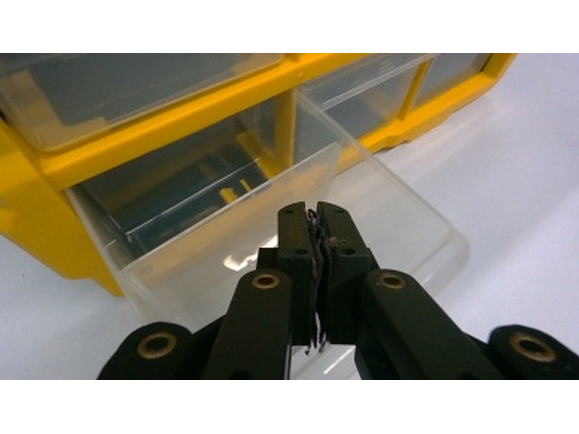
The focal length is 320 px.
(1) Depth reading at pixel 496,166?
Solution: Its depth is about 290 mm.
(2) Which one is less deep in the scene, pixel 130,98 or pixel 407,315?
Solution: Pixel 407,315 is the nearer one.
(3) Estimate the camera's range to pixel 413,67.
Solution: It's 232 mm away.
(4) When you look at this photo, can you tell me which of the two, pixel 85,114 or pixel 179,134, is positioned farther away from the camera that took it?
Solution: Pixel 179,134, I'd say.
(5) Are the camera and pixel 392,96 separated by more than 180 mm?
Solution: yes
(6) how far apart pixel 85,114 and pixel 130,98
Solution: Somewhere around 17 mm.
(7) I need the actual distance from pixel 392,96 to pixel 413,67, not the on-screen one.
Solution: The distance is about 24 mm.
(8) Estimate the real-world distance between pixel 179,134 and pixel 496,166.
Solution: My estimate is 275 mm.
